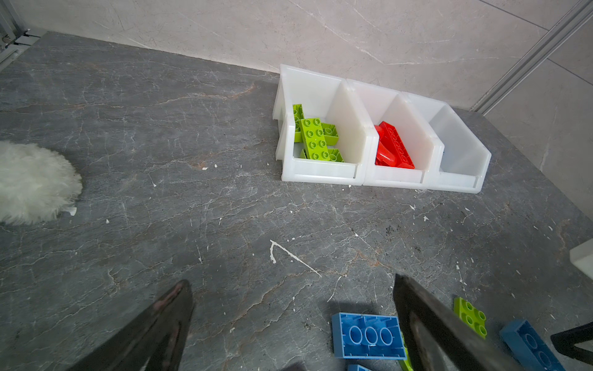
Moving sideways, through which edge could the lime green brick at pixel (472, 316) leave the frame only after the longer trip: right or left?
left

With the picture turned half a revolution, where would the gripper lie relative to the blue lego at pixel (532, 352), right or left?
right

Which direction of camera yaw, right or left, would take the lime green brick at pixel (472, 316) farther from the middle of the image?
left

